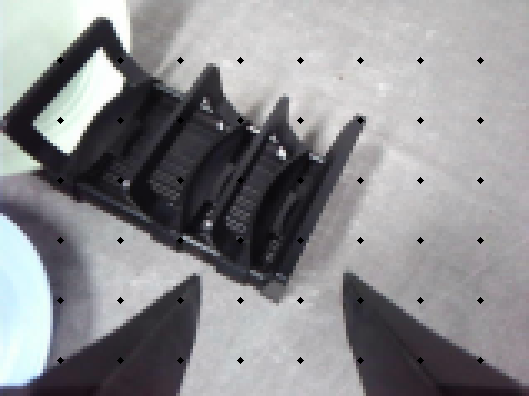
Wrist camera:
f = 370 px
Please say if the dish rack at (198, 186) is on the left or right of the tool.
For the dish rack at (198, 186), it's left.
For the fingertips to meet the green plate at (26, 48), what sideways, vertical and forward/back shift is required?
207mm left, 76mm up and 235mm forward, relative to the hand.
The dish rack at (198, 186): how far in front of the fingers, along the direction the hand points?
145mm from the fingertips.
